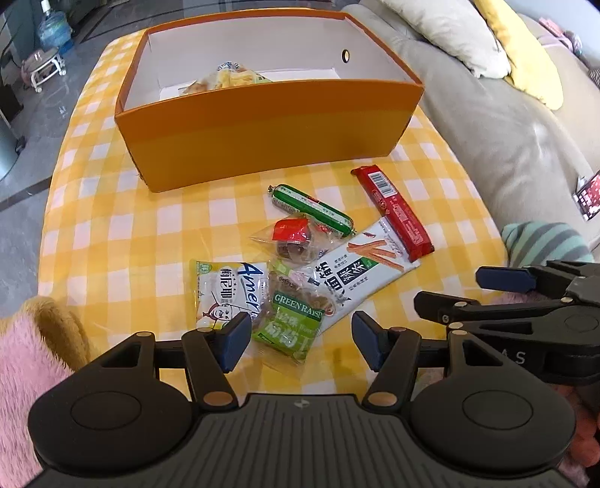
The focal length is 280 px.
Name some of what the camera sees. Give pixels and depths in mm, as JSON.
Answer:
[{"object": "green sausage", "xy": [313, 210], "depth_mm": 263}, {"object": "orange box", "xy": [270, 131], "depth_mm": 243}, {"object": "checked table", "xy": [112, 210], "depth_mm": 254}, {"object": "red bar", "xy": [393, 214], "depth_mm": 276}, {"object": "green raisin packet", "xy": [288, 323], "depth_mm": 204}, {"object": "sofa", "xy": [517, 134], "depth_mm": 430}]

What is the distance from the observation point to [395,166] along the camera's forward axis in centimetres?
32.5

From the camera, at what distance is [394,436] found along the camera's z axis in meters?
0.047

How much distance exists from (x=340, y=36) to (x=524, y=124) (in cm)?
47.1

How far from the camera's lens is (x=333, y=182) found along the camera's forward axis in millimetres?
302

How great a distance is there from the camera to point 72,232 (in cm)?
23.8

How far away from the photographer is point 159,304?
22.7 cm

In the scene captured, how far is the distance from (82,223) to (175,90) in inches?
9.44

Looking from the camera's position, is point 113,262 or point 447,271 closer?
point 113,262

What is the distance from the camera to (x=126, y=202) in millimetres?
260

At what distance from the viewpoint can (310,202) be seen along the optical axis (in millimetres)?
264

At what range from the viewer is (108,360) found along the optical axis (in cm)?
6.8

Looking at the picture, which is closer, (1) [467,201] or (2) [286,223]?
(2) [286,223]

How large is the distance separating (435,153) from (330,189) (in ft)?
0.591

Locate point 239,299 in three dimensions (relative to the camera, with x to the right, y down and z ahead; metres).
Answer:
(-0.052, 0.040, 0.228)

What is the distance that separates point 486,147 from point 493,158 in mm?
28

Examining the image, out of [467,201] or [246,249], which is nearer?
[246,249]

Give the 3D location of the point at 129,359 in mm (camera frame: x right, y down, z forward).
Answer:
(-59, 37, 77)
